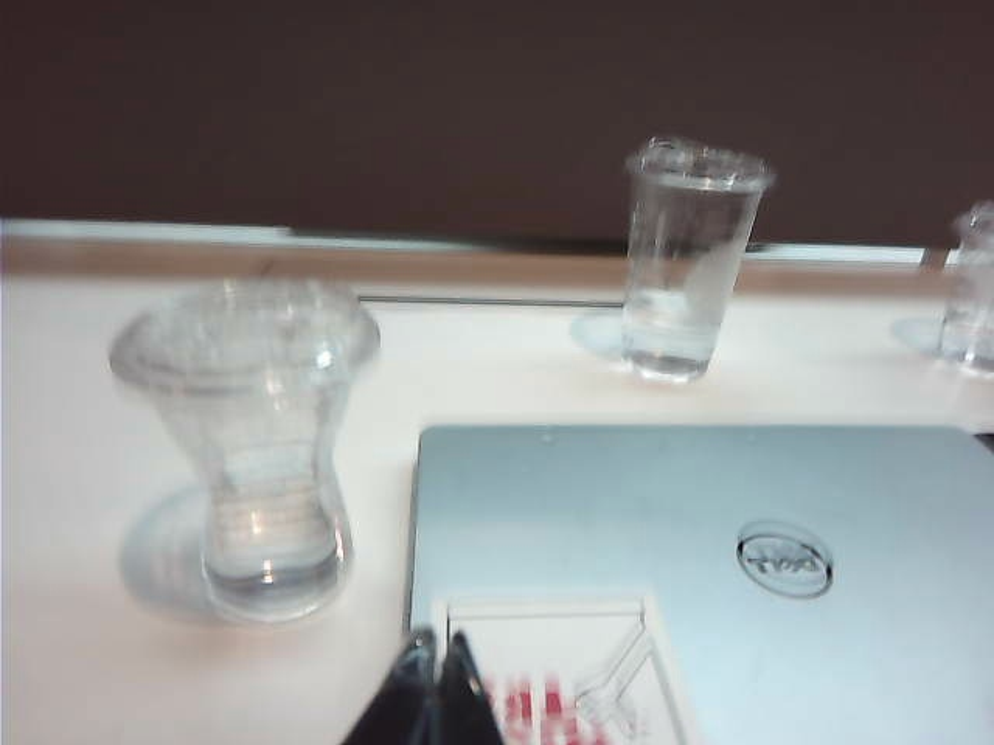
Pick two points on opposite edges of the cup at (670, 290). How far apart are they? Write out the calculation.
Physical size ≈ 16.4 cm
Endpoints: (649, 378), (706, 146)
Size in the image = √((706 − 649)² + (378 − 146)²) = 239 px
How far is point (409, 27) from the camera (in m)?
0.608
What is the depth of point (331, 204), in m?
0.687
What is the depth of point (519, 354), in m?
0.525
